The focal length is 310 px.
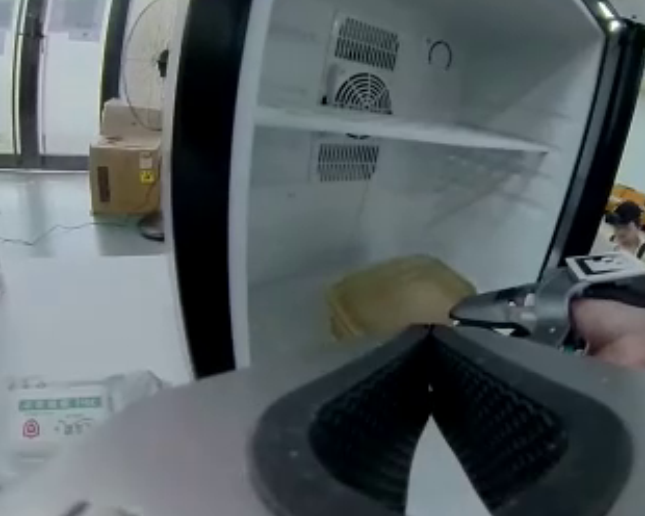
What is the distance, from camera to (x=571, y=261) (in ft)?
0.767

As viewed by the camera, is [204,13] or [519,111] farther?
[519,111]

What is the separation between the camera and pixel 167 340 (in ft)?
1.431

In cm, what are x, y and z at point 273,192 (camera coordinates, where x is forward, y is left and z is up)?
(35.9, 5.6, 7.1)

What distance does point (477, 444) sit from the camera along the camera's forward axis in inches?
3.33

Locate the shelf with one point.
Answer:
[406, 134]

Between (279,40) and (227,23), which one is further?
(279,40)

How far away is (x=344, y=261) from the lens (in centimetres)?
45.8

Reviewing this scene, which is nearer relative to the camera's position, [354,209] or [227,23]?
[227,23]

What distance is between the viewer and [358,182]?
0.406 metres

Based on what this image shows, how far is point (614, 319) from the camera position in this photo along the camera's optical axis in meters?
0.169

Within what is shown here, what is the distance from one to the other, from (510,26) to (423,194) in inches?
11.16

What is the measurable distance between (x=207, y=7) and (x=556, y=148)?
382 millimetres

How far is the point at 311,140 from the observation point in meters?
0.348

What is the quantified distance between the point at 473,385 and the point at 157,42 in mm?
3197

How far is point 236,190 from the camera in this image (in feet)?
0.418

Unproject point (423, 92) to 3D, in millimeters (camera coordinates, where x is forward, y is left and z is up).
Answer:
(372, -130, 225)

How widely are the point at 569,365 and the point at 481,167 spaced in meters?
0.392
